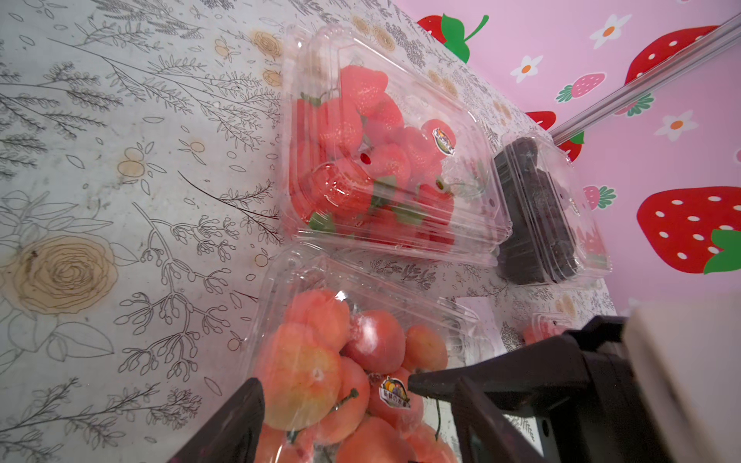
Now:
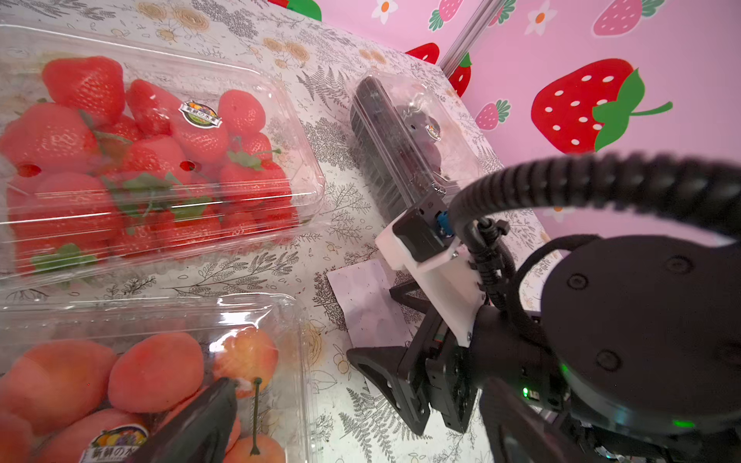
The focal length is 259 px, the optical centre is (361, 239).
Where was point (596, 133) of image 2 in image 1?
[710, 255]
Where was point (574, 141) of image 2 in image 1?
[681, 255]
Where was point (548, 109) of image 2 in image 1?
[659, 213]
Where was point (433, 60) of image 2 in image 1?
[546, 127]
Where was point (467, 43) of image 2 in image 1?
[586, 122]
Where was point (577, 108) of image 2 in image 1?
[694, 224]
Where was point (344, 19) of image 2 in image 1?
[485, 68]
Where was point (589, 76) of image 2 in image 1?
[718, 198]
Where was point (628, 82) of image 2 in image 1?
out of view
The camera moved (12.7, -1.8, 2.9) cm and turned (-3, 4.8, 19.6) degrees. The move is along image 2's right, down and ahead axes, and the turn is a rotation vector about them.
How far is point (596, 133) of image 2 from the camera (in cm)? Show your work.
Match in image 1: (710, 255)
Lens distortion: small
Corrected for the turn = (710, 255) rotated by (3, -4.8, -19.6) degrees = (643, 137)
Disparity in x = 643 − 596 = 47 px
Pixels from centre = 643 − 361 = 282 px
Depth = (focal length × move right − pixels from centre × move ahead) ÷ disparity = (259 × 12.7 − 282 × 2.9) ÷ 47 = (3289.3 − 817.8) ÷ 47 = 2471.5 ÷ 47 = 52.6 cm
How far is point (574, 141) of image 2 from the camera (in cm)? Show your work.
Match in image 1: (681, 255)
Lens distortion: small
Corrected for the turn = (681, 255) rotated by (3, -4.8, -19.6) degrees = (620, 145)
Disparity in x = 620 − 574 = 46 px
Pixels from centre = 620 − 361 = 259 px
Depth = (focal length × move right − pixels from centre × move ahead) ÷ disparity = (259 × 12.7 − 259 × 2.9) ÷ 46 = (3289.3 − 751.1) ÷ 46 = 2538.2 ÷ 46 = 55.2 cm
